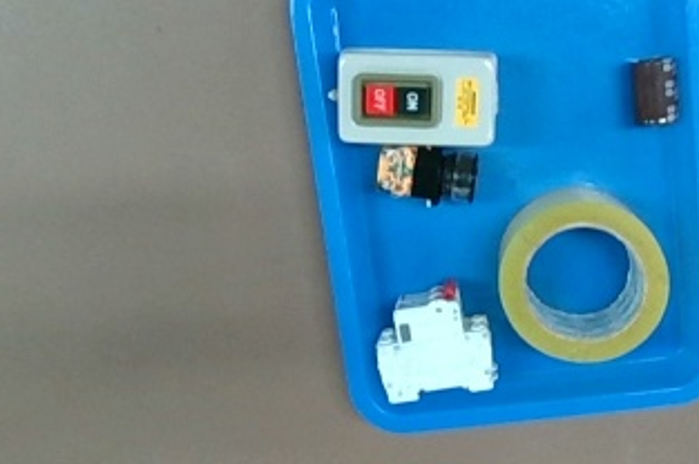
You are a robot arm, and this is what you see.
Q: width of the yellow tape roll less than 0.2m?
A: Yes
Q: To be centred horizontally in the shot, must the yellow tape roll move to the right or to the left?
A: Left
